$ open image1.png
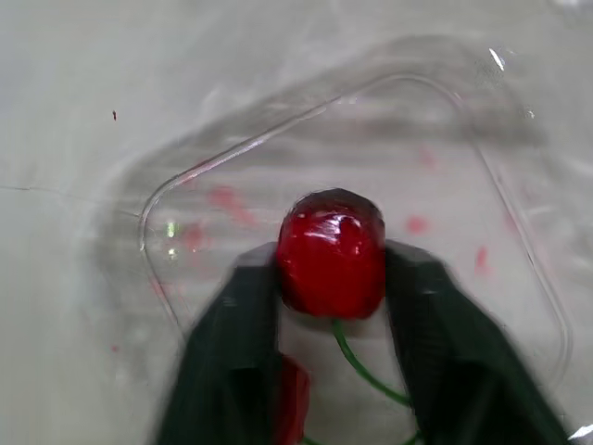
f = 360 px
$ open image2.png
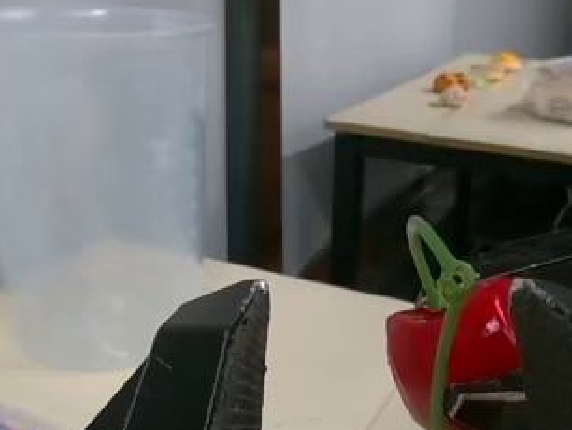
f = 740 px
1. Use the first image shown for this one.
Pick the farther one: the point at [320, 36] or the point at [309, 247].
point at [320, 36]
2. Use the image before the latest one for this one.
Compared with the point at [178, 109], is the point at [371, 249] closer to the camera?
Yes.
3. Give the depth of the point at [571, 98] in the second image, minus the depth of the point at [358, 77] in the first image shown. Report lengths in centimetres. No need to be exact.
126
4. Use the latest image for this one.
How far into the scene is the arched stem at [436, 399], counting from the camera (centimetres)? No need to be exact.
10
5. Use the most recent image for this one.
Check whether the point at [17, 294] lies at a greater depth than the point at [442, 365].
Yes.
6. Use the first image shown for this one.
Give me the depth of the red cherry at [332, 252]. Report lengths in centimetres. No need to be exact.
8
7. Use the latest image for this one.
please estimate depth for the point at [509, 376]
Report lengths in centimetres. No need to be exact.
10
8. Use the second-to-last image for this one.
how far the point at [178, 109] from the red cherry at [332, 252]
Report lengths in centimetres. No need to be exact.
7
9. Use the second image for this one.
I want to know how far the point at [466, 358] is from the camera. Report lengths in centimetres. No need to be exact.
11
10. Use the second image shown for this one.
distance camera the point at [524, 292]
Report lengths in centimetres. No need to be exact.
9
